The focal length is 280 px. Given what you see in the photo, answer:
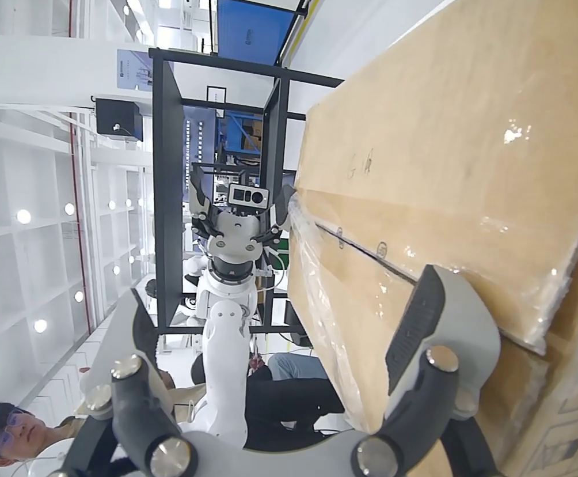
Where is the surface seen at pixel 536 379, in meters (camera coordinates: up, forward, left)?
(-0.042, 0.076, -0.073)

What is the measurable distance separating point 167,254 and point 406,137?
32.31 inches

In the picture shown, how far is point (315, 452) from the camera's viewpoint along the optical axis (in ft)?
0.175

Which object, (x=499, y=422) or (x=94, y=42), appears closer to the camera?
(x=499, y=422)

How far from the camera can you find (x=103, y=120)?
3.260 m

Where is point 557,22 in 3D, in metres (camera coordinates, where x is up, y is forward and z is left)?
(0.062, 0.074, -0.076)

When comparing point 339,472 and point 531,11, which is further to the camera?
point 531,11

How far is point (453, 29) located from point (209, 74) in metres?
4.025

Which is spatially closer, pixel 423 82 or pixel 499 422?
pixel 499 422

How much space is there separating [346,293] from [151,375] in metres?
0.137

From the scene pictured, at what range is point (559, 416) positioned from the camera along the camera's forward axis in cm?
7.9

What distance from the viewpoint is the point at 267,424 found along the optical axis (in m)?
1.037

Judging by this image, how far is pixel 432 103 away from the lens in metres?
0.118

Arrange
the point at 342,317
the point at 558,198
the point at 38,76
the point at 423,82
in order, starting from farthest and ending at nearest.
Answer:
the point at 38,76, the point at 342,317, the point at 423,82, the point at 558,198

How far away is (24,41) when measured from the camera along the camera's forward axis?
8.946 feet

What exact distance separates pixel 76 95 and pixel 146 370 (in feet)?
13.265

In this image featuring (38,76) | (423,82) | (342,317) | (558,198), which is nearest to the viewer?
(558,198)

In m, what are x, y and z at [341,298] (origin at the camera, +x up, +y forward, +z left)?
(-0.046, 0.196, -0.036)

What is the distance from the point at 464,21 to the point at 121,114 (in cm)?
399.6

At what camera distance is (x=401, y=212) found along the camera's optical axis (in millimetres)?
132

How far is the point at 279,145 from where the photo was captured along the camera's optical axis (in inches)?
32.87

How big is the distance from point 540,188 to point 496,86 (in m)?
0.039

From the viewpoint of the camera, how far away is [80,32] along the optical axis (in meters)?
3.815
